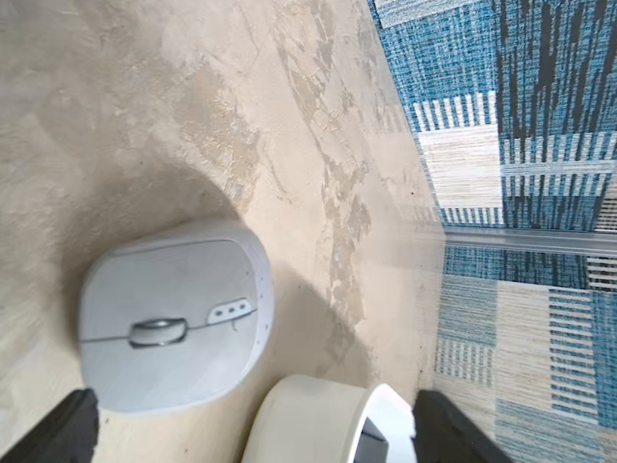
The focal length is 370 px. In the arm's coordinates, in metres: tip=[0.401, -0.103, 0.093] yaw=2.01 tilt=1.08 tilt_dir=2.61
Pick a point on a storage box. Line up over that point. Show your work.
Storage box: pixel (297, 449)
Going straight down, the gripper lands at: (148, 371)
Error right in the image ≈ 0.087 m
Error up in the image ≈ -0.062 m
Image right, in the arm's axes = (cos(yaw), sin(yaw)) = (cos(2.01), sin(2.01)) = (-0.425, 0.905)
Image up, in the arm's axes = (-sin(yaw), cos(yaw)) = (-0.905, -0.425)
Move = error right × image right + error up × image up = 0.087 × (-0.425, 0.905) + (-0.062) × (-0.905, -0.425) = (0.019, 0.105) m
Target = tip + move = (0.401, -0.103) + (0.019, 0.105) = (0.420, 0.002) m
Distance to move = √(0.019² + 0.105²) = 0.107 m
Lined up before the move (within 0.02 m)? 0.107 ≥ 0.02, so no
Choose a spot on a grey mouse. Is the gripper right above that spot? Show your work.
Grey mouse: pixel (174, 319)
Going straight down, the gripper lands at: (148, 371)
Error right in the image ≈ 0.009 m
Error up in the image ≈ 0.014 m
Image right, in the arm's axes = (cos(yaw), sin(yaw)) = (cos(2.01), sin(2.01)) = (-0.425, 0.905)
Image up, in the arm's axes = (-sin(yaw), cos(yaw)) = (-0.905, -0.425)
Move = error right × image right + error up × image up = 0.009 × (-0.425, 0.905) + 0.014 × (-0.905, -0.425) = (-0.016, 0.002) m
Target = tip + move = (0.401, -0.103) + (-0.016, 0.002) = (0.385, -0.101) m
Distance to move = √((-0.016)² + 0.002²) = 0.016 m
Lined up (within 0.02 m)? 0.016 < 0.02, so yes
